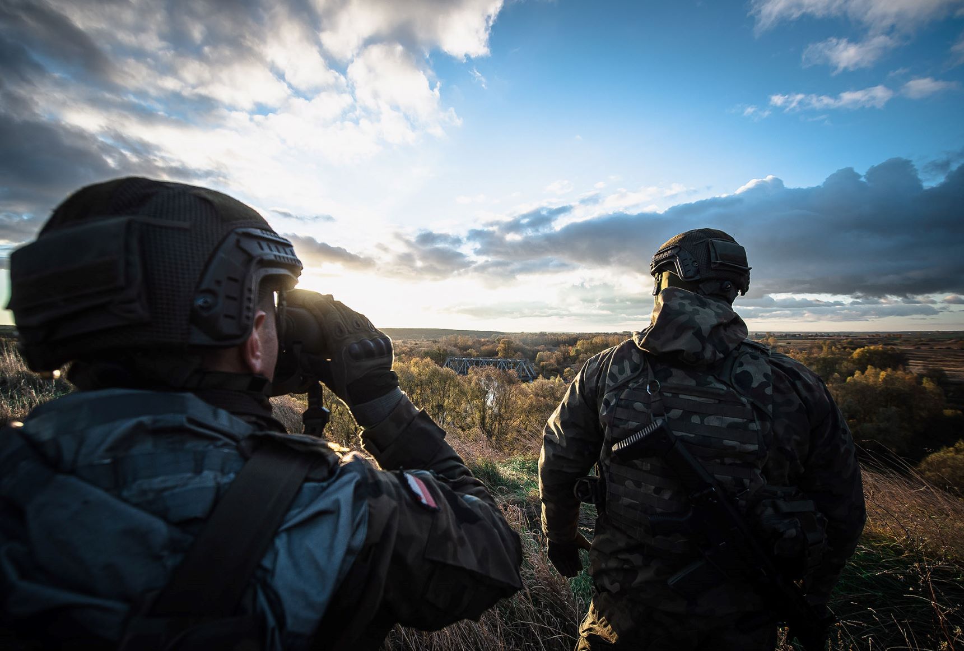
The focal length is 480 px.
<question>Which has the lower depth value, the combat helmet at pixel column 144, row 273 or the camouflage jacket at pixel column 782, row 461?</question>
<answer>the combat helmet</answer>
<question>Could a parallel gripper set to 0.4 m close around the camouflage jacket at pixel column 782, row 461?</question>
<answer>no</answer>
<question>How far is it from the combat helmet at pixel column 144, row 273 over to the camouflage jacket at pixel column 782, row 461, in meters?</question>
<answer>0.923 m</answer>
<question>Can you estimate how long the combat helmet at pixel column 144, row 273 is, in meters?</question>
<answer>0.259 m</answer>
